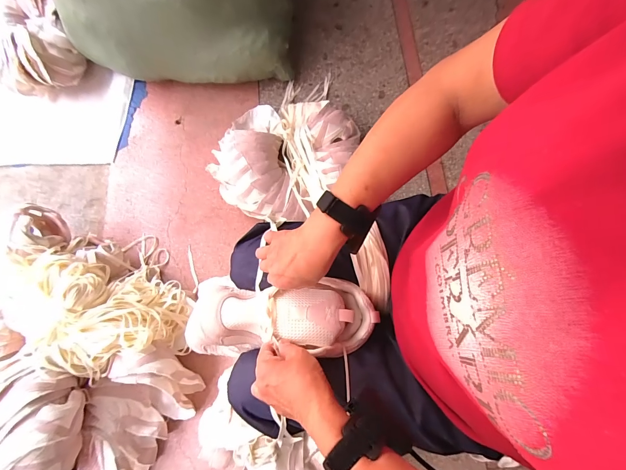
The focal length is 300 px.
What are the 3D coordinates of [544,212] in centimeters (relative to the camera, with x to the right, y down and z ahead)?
(11.6, -1.1, 15.1)

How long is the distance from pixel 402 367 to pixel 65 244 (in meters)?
0.851

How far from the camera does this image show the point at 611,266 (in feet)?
0.442

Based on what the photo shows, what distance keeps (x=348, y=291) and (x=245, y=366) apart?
0.181 meters

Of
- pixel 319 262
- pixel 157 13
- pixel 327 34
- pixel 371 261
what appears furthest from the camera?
pixel 327 34

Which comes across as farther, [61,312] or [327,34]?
[327,34]

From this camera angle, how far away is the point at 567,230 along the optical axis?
145 mm

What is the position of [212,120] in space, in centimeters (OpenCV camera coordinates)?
(-34.9, -39.8, 104.9)

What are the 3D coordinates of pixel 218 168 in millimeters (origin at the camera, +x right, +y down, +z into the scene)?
(-273, -191, 866)

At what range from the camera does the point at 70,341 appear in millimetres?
660

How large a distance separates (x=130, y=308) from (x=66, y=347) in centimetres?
13.7

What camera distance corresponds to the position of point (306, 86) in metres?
1.075

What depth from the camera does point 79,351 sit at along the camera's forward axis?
66.0cm

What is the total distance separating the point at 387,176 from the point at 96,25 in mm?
1026

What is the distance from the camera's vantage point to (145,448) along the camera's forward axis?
2.384 ft

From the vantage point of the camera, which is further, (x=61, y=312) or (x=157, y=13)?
(x=157, y=13)

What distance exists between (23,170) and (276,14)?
100.7 centimetres

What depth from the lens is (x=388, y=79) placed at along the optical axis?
1.079 metres

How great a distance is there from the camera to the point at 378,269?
17.38 inches

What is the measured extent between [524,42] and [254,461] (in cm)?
73.5

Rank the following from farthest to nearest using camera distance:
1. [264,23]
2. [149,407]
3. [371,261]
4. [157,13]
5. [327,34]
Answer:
[327,34]
[264,23]
[157,13]
[149,407]
[371,261]

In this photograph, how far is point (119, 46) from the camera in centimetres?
89.2

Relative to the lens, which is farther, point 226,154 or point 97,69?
point 97,69
